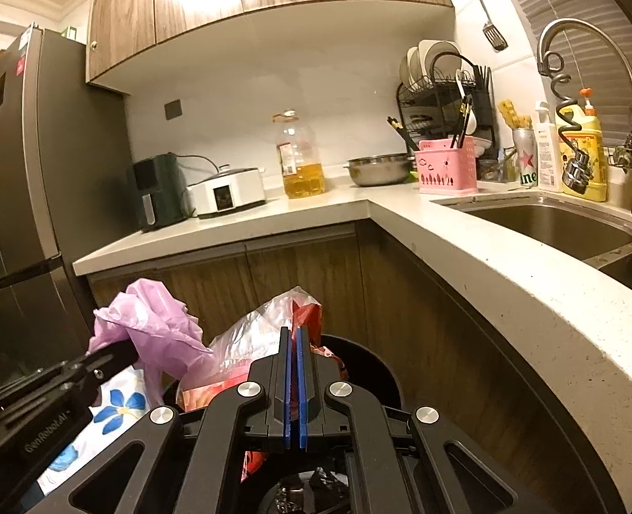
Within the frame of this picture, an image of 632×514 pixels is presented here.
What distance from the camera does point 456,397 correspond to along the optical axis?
12.46 inches

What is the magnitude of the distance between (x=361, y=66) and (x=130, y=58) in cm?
99.9

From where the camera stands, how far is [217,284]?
0.75m

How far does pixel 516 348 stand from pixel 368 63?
132.3cm

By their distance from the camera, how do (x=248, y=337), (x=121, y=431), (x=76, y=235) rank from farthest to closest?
(x=76, y=235) > (x=121, y=431) > (x=248, y=337)

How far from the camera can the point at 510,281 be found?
165mm

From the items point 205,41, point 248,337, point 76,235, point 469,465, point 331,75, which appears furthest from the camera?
point 331,75

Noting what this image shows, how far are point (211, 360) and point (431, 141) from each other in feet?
2.30

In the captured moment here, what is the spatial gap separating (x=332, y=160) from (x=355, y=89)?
1.185 feet

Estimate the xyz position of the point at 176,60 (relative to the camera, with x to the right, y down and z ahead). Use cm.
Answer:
(-58.1, -87.1, 87.5)

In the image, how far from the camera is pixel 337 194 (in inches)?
35.63

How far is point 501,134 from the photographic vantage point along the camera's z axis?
0.76 m

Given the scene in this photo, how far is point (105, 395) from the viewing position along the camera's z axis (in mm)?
311

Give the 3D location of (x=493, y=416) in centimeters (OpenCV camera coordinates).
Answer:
(19.5, 16.6, 21.7)

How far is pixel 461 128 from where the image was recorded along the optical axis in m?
0.50

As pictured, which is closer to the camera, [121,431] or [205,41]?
[121,431]

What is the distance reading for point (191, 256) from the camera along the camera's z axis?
2.375 feet

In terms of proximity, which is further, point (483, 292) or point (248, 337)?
point (483, 292)

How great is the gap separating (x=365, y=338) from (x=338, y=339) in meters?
0.58

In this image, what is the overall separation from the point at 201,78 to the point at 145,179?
0.57m

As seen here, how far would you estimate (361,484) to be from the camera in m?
0.05

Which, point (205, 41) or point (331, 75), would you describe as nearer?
point (205, 41)

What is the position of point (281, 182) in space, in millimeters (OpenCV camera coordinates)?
(-148, -332, 1204)
